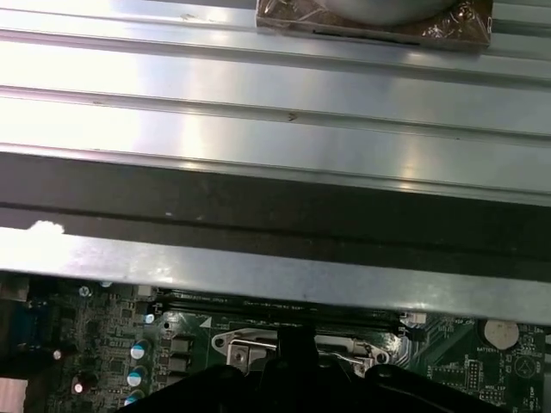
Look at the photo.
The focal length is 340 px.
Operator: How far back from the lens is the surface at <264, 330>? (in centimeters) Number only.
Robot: 19.6
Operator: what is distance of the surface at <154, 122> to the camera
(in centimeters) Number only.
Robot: 23.2
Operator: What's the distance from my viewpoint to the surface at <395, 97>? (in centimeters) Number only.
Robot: 23.4
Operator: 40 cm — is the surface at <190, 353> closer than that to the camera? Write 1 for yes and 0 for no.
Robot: 1
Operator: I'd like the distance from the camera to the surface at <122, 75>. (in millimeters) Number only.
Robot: 233
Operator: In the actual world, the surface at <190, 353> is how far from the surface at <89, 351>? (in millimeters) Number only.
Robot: 59
